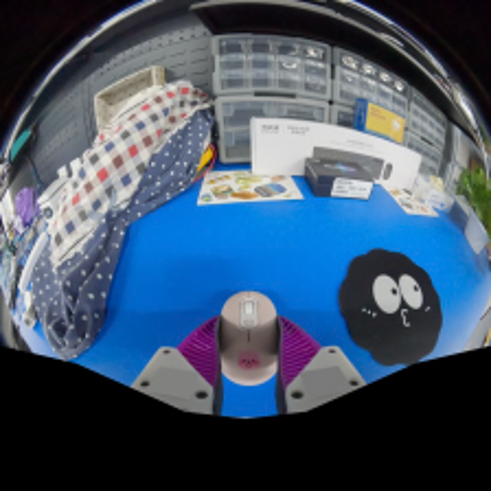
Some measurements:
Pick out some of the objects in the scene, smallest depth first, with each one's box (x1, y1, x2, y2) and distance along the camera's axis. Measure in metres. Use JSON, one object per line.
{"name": "checkered cloth", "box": [48, 81, 210, 267], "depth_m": 0.255}
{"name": "yellow blue box", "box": [353, 99, 406, 145], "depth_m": 0.304}
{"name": "small black box", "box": [305, 158, 373, 199], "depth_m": 0.348}
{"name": "clear plastic drawer cabinet", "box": [215, 96, 329, 162], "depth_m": 0.385}
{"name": "white product box", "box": [250, 118, 421, 191], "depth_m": 0.388}
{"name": "sticker sheet", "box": [197, 171, 305, 206], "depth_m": 0.410}

